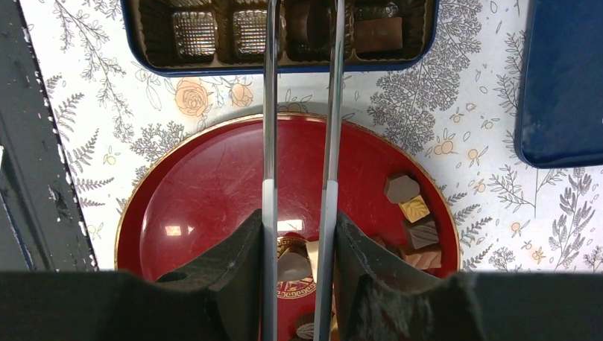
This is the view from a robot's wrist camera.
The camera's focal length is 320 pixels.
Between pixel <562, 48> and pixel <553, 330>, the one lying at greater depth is pixel <562, 48>.
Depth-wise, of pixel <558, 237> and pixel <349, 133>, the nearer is pixel <349, 133>.
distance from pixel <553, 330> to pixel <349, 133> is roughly two hundred thirty-four millimetres
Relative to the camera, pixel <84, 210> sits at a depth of two hundred eighty-seven millimetres.
